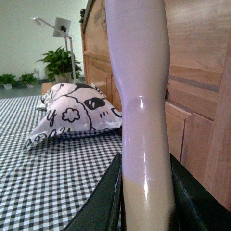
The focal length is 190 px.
Which is further off, the point at (x=137, y=128) or the point at (x=206, y=152)?
The more distant is the point at (x=206, y=152).
2000 millimetres — is the point at (x=107, y=86) closer than that to the camera?
Yes.
Estimate depth: the brush handle seen at (x=139, y=72). Give it in mm. A rough figure will do.
100 millimetres from the camera.
